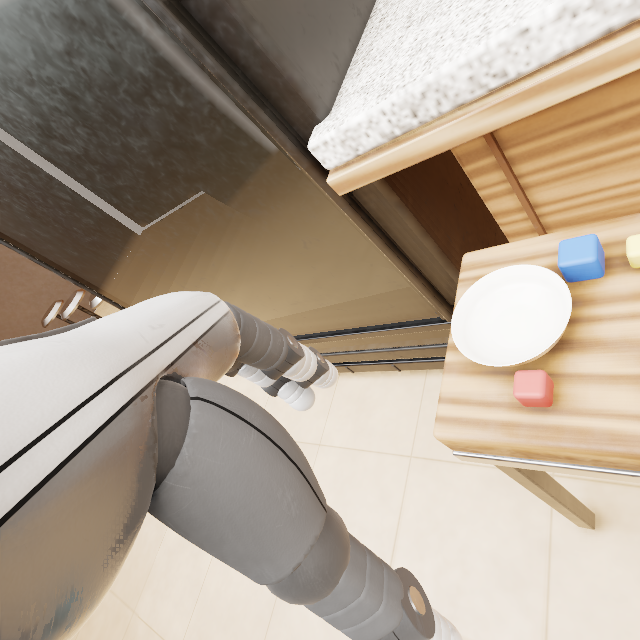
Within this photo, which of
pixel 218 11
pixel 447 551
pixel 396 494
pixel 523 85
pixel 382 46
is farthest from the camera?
pixel 396 494

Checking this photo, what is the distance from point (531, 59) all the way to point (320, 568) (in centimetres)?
73.6

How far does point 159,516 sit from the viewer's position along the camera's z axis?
0.08 meters

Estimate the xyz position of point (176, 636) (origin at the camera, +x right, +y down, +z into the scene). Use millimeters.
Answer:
(-666, 1469, 1960)

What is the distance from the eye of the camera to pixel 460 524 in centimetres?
138.8

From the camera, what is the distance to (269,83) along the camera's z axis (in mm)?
830

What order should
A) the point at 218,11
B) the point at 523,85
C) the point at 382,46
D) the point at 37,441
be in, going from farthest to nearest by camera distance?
1. the point at 382,46
2. the point at 218,11
3. the point at 523,85
4. the point at 37,441

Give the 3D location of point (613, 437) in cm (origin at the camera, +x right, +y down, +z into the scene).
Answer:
(38.0, 15.2, 54.7)

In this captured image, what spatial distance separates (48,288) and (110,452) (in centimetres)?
695.7

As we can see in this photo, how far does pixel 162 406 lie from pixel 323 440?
197.2 centimetres

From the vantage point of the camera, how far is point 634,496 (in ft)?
3.72

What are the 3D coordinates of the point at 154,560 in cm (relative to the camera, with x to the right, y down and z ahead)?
(-92.3, 134.1, 235.4)

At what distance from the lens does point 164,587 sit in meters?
2.19

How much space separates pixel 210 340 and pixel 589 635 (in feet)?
4.64

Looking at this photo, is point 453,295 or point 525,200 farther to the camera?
point 453,295

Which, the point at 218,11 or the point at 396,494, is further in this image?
the point at 396,494

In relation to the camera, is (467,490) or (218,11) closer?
(218,11)

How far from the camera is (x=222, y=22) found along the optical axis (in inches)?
29.50

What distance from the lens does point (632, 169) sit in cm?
92.3

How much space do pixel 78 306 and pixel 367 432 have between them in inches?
141.31

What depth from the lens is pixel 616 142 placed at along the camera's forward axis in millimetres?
881

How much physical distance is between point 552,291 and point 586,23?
1.205 feet

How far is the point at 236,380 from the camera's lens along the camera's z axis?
2738mm
